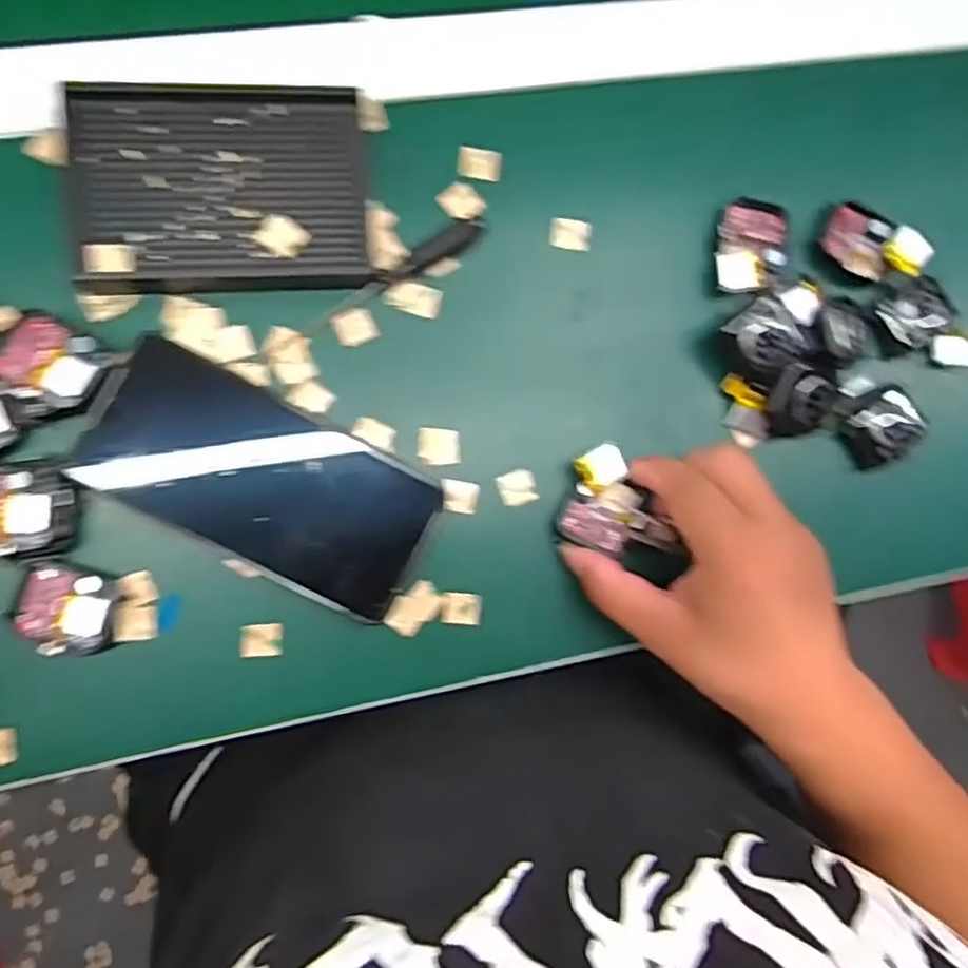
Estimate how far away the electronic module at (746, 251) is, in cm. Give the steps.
Edge pixels: (747, 198), (747, 293)
Physical size ≈ 5.1 cm
Size in pixels = 293 − 198 = 95 px
Focal length ≈ 730 px
Depth = focal length × physical size / size in pixels = 730 × 5.1 / 95 = 39.2 cm
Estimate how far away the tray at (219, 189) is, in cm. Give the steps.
Edge pixels: (66, 189), (367, 189)
Physical size ≈ 14.3 cm
Size in pixels = 367 − 66 = 301 px
Depth = focal length × physical size / size in pixels = 730 × 14.3 / 301 = 34.7 cm
